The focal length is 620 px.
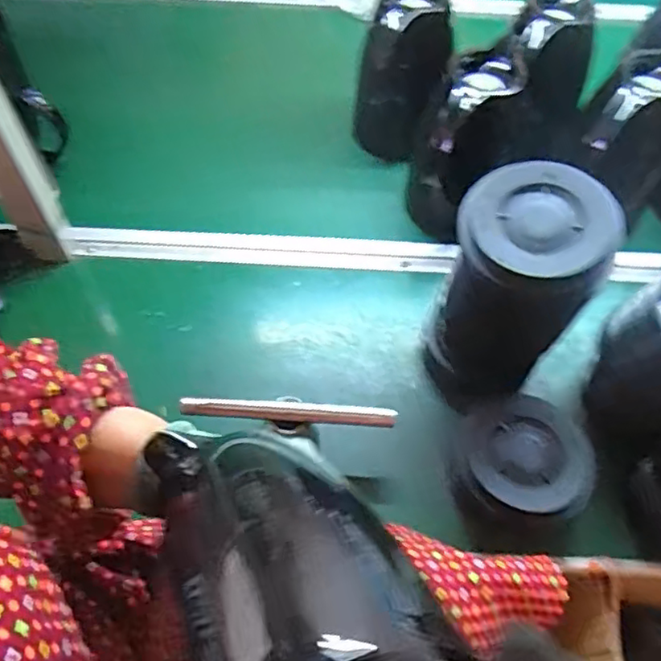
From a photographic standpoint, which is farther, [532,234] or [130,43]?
[130,43]

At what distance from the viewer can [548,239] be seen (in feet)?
1.610

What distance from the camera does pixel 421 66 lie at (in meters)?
0.793

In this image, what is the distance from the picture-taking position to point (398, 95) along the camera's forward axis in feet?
2.716

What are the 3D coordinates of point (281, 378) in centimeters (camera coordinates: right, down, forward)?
(-5.4, 5.2, 67.7)

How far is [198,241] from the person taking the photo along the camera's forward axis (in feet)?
2.472

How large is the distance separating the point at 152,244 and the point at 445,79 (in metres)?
0.388

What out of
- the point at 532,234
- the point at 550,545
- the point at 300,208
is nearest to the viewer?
the point at 532,234

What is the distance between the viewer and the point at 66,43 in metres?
0.955

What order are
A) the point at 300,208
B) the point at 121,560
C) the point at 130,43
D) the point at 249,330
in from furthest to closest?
the point at 130,43 > the point at 300,208 > the point at 249,330 > the point at 121,560

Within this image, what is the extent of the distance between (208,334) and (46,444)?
34.5cm

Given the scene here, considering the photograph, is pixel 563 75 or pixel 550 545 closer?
pixel 550 545

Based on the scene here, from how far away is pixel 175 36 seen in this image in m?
1.035

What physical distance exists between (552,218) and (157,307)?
43.5 cm

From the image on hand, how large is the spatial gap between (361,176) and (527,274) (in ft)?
1.399

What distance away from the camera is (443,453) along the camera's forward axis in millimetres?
618

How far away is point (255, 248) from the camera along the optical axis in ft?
2.479

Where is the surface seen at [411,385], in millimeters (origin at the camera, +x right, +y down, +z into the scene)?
(88, 60, 673)

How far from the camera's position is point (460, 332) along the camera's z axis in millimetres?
651

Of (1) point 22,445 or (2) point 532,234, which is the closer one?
(1) point 22,445

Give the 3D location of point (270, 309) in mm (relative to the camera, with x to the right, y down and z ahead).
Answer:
(-70, -25, 726)

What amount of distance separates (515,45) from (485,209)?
0.303 meters

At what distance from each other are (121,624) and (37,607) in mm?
135
